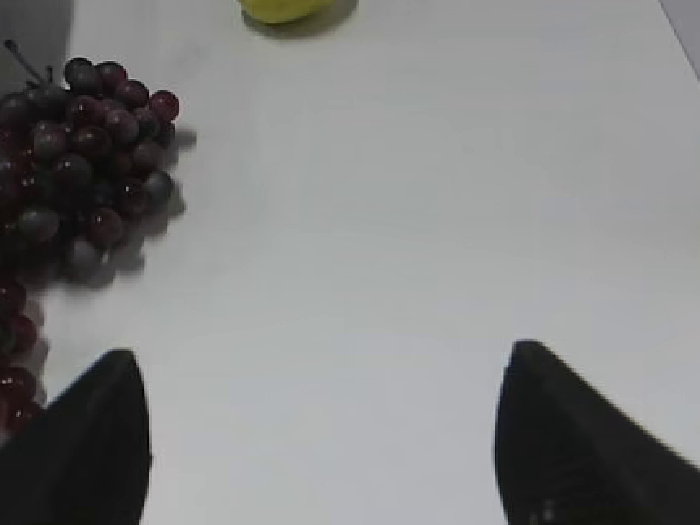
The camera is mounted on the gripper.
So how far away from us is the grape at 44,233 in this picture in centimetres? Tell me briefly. It's roughly 35.8 centimeters from the lens.
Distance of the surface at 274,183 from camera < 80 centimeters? yes
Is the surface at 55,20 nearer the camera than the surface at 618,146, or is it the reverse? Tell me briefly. Pretty sure it's the surface at 618,146.
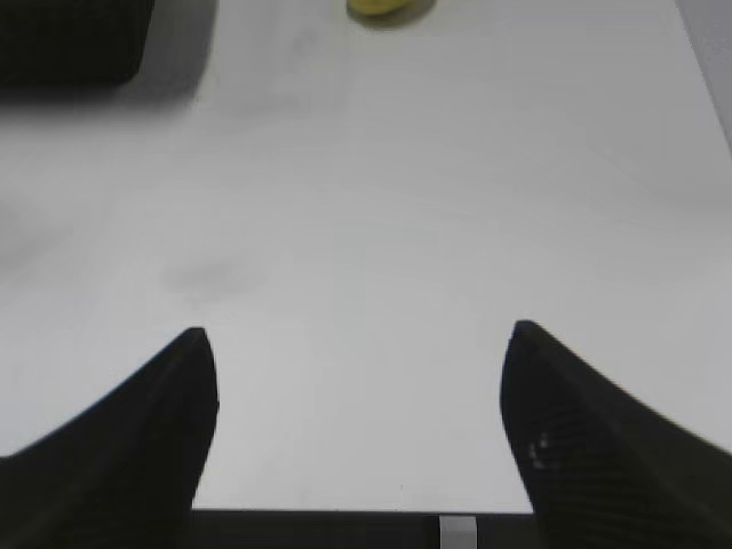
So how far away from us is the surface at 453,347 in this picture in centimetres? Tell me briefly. It's roughly 32.3 centimeters from the lens.
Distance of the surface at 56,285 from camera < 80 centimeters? yes
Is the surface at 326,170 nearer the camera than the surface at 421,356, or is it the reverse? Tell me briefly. Pretty sure it's the surface at 421,356.
